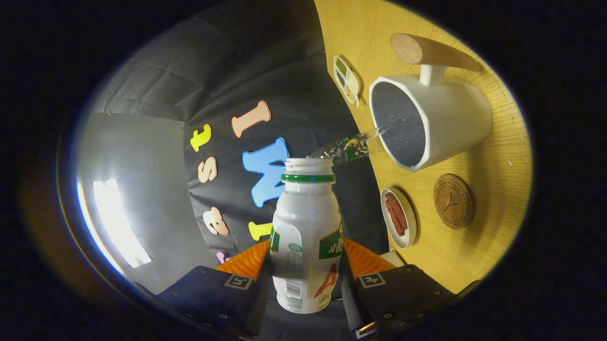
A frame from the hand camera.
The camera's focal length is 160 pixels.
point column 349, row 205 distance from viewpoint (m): 0.708
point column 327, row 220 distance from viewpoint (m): 0.100
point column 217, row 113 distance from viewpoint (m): 0.922
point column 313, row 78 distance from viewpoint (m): 0.776
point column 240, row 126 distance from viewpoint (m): 0.891
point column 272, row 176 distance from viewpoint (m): 0.833
